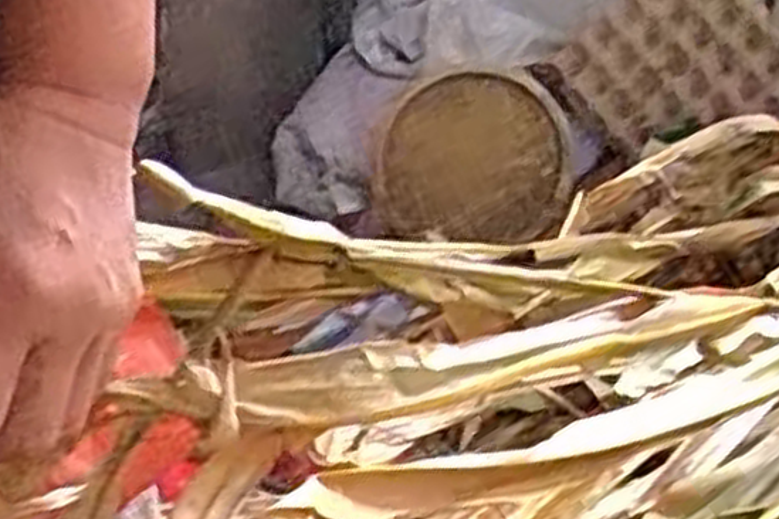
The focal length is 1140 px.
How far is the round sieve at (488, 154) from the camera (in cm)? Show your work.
Endpoints: (372, 154), (580, 154)
Actual span ≈ 30.6 cm
Apparent span = 580 - 372 = 208 px
Depth = focal length * actual span / apparent span = 1140 * 30.6 / 208 = 167.7 cm
